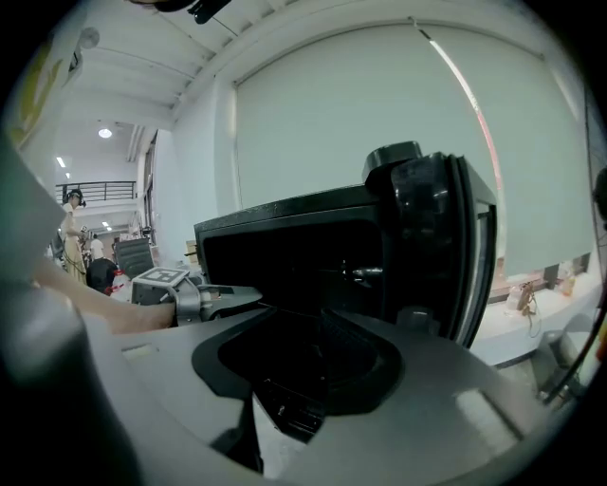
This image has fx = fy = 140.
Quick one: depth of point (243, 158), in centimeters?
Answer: The camera is 98 centimeters from point (243, 158).
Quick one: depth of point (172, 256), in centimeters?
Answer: The camera is 156 centimeters from point (172, 256).
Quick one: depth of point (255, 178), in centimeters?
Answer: The camera is 95 centimeters from point (255, 178).
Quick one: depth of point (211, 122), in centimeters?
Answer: The camera is 82 centimeters from point (211, 122).
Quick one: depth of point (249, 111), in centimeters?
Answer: The camera is 88 centimeters from point (249, 111).
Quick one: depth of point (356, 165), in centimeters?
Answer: The camera is 65 centimeters from point (356, 165).
